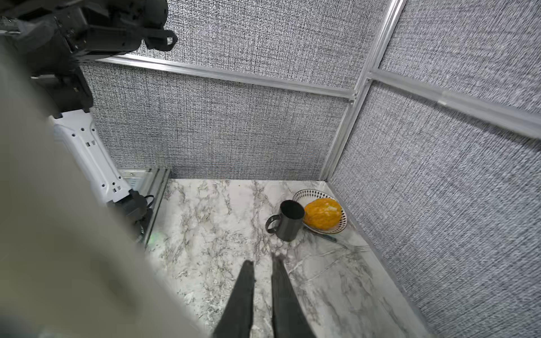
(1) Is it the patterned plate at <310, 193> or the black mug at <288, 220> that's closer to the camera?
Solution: The closer one is the black mug.
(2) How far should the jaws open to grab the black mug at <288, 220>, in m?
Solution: Best guess: 0.085m.
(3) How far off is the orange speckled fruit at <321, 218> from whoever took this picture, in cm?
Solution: Close to 64.5cm.
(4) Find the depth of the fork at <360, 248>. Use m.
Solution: About 0.644m.
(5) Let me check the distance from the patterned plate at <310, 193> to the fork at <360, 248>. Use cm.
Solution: Looks like 25.3cm.
